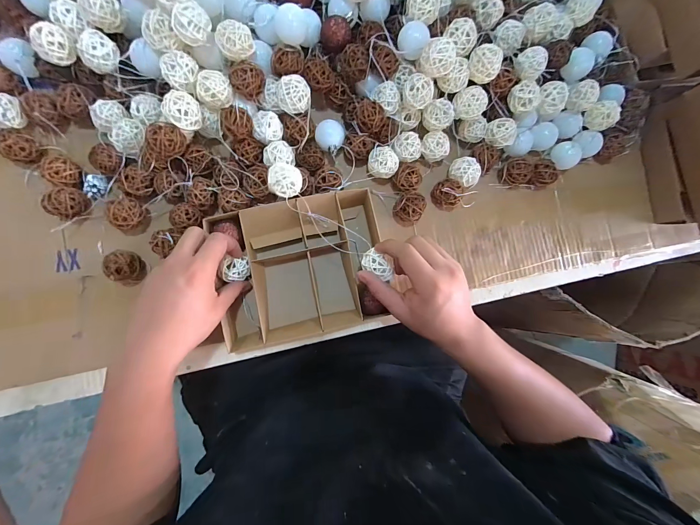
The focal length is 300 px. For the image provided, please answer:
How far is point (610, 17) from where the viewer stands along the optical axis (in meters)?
0.461

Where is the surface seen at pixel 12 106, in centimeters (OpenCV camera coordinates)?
(-39.4, -18.2, 35.2)

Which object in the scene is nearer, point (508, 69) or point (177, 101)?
point (177, 101)

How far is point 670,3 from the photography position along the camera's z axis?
1.286ft

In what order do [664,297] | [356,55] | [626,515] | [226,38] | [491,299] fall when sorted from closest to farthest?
1. [626,515]
2. [226,38]
3. [356,55]
4. [491,299]
5. [664,297]

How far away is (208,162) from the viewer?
0.376 meters

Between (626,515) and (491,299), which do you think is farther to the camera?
(491,299)

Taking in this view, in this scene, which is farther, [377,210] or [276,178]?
[377,210]

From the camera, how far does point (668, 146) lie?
0.439 meters

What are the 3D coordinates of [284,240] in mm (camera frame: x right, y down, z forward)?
(-85, -29, 393)

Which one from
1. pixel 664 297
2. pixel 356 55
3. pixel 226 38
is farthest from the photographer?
pixel 664 297

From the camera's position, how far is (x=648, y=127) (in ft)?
1.527

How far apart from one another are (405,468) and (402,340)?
22.1 centimetres

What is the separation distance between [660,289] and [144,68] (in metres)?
1.113

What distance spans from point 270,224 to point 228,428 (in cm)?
32.0

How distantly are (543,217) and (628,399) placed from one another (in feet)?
1.282

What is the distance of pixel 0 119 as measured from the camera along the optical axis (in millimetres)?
347

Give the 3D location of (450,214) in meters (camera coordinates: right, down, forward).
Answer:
(0.144, -0.069, 0.434)

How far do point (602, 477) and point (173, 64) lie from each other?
0.600m

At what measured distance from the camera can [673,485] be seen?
0.360 metres

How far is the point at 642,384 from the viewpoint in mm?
608

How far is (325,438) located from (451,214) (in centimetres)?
33.2

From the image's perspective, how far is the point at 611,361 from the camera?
1.194 m
